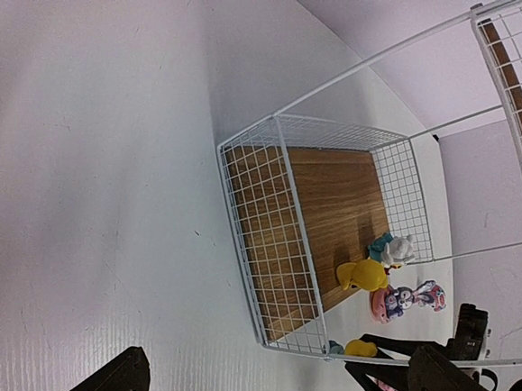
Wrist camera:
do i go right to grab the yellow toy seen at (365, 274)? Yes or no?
yes
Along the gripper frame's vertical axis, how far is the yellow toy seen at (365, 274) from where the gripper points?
121 mm down.
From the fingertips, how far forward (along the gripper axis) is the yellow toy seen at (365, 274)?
212 mm forward.
